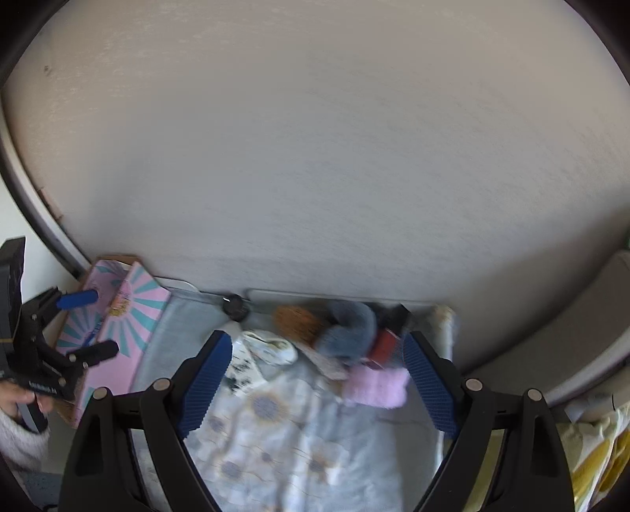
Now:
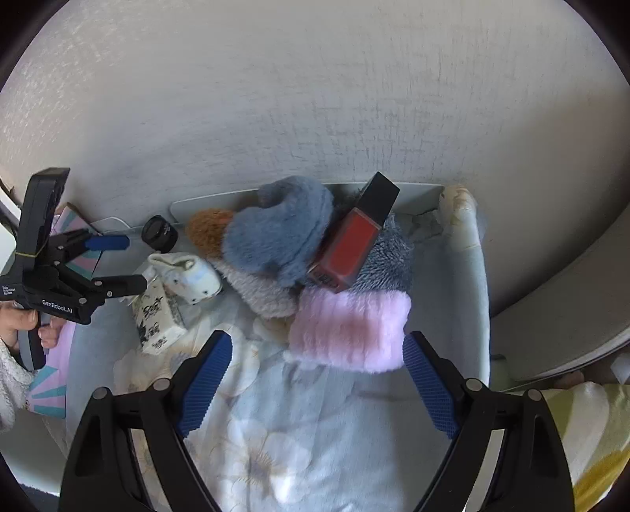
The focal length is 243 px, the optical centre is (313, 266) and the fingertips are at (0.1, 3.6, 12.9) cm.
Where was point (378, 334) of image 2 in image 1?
[391, 388]
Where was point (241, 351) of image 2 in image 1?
[309, 396]
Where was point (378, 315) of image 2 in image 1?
[392, 379]
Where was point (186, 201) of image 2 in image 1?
[264, 292]
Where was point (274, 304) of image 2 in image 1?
[336, 372]
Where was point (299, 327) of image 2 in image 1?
[350, 385]
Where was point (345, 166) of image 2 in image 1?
[379, 291]
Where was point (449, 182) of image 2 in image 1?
[440, 303]
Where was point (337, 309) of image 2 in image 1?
[371, 375]
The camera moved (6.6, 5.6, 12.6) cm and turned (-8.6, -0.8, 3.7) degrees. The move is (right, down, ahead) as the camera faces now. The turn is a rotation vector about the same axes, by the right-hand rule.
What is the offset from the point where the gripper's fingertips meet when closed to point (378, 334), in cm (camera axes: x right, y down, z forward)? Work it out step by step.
Match in image 1: (391, 388)
Lens distortion: too large to triangulate
Depth by eye: about 13.9 cm
Right of the camera: about 3.9 cm
Down from the camera: about 4.1 cm
From the fingertips = (right, down, depth) - fingertips = (3.9, 4.1, 13.9) - (0.1, 3.6, 12.9) = (3.8, 0.5, 1.0) cm
Between the fingers? maybe
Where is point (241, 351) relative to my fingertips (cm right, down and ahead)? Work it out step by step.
Match in image 1: (309, 396)
Lens distortion: too large to triangulate
Depth by eye: about 18.1 cm
Right of the camera: about -5.9 cm
Down from the camera: about 6.8 cm
From the fingertips = (right, down, depth) - fingertips = (-5.9, 6.8, 18.1) - (0.1, 3.6, 12.9) = (-6.0, 3.2, 5.2) cm
Between the fingers? no
